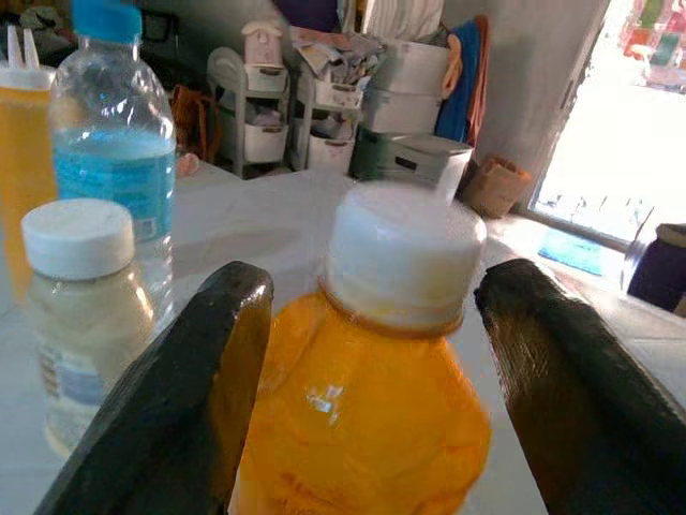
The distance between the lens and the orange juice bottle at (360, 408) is 0.08 metres.
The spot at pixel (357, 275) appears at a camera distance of 0.08 metres.
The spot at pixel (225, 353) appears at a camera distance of 0.07 metres.
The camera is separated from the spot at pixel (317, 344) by 0.09 metres.
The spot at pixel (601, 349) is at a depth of 0.06 metres.
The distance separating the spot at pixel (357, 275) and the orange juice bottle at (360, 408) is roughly 0.03 metres.
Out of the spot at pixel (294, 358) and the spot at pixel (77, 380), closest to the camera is the spot at pixel (294, 358).
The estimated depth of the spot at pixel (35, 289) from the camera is 0.18 metres.
